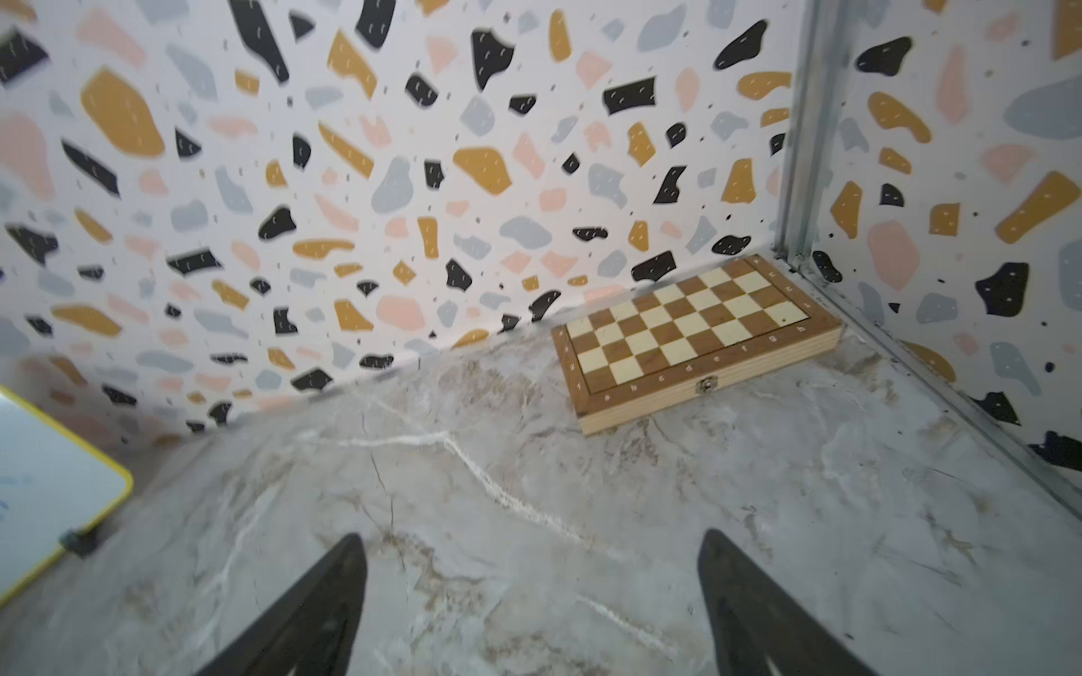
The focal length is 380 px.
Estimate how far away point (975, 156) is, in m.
0.276
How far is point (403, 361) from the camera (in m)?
0.539
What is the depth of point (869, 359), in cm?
32.4
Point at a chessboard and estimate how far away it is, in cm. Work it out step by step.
Location: (727, 325)
Endpoints: (566, 380), (807, 295)
Size in the image = sqrt((807 - 566)^2 + (380 - 295)^2) = 256 px
Real size ≈ 23.7 cm
Distance from the camera = focal length * real size / size in the image = 380 * 23.7 / 256 = 35.2 cm
